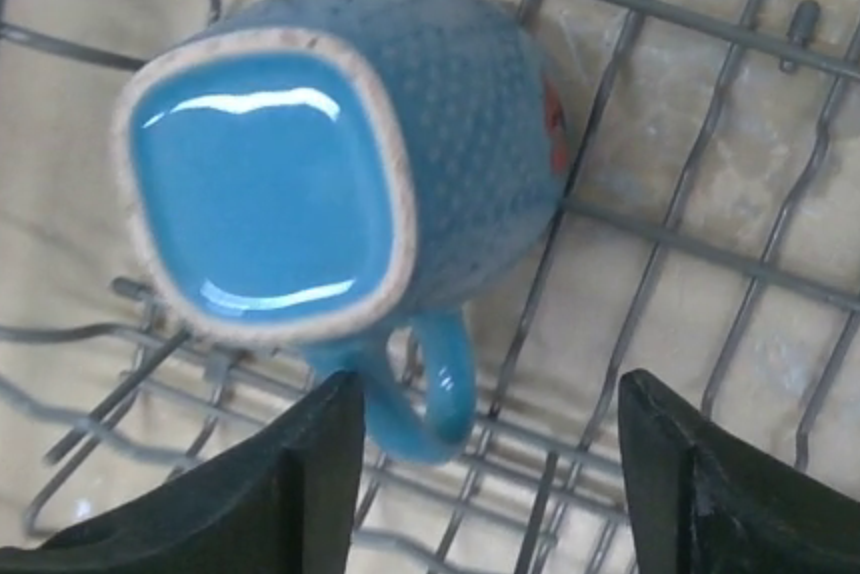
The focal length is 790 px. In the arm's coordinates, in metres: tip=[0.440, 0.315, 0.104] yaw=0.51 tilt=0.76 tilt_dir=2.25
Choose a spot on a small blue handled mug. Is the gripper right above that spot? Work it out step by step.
Small blue handled mug: at (343, 159)
Where the gripper would land: (539, 314)
Error right in the image ≈ -0.017 m
Error up in the image ≈ 0.043 m
Image right, in the arm's axes = (cos(yaw), sin(yaw)) = (cos(0.51), sin(0.51)) = (0.873, 0.488)
Image up, in the arm's axes = (-sin(yaw), cos(yaw)) = (-0.488, 0.873)
Move = error right · image right + error up · image up = -0.017 · (0.873, 0.488) + 0.043 · (-0.488, 0.873) = (-0.036, 0.029) m
Goal = tip + move = (0.440, 0.315) + (-0.036, 0.029) = (0.404, 0.344) m
Length of the move = √((-0.036)² + 0.029²) = 0.046 m
Lined up (within 0.02 m)? 0.046 ≥ 0.02, so no
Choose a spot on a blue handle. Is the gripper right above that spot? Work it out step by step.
Blue handle: at (431, 439)
Where the gripper would land: (539, 314)
Error right in the image ≈ -0.017 m
Error up in the image ≈ -0.019 m
Image right, in the arm's axes = (cos(yaw), sin(yaw)) = (cos(0.51), sin(0.51)) = (0.873, 0.488)
Image up, in the arm's axes = (-sin(yaw), cos(yaw)) = (-0.488, 0.873)
Move = error right · image right + error up · image up = -0.017 · (0.873, 0.488) + (-0.019) · (-0.488, 0.873) = (-0.006, -0.025) m
Goal = tip + move = (0.440, 0.315) + (-0.006, -0.025) = (0.434, 0.290) m
Length of the move = √((-0.006)² + (-0.025)²) = 0.026 m
Lined up (within 0.02 m)? 0.026 ≥ 0.02, so no
